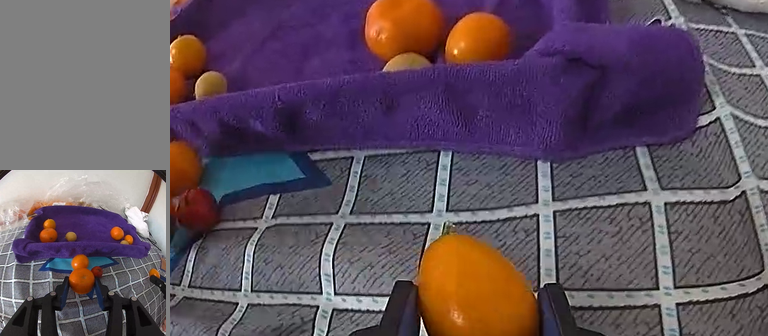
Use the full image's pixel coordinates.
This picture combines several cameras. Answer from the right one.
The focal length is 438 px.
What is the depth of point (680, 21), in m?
0.216
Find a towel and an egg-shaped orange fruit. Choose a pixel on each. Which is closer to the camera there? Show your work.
Towel: pixel (441, 113), depth ≈ 18.3 cm
Egg-shaped orange fruit: pixel (478, 305), depth ≈ 10.6 cm
Comparison: 10.6 < 18.3
Closer: egg-shaped orange fruit
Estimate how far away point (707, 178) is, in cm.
15.9
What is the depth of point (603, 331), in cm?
13.4
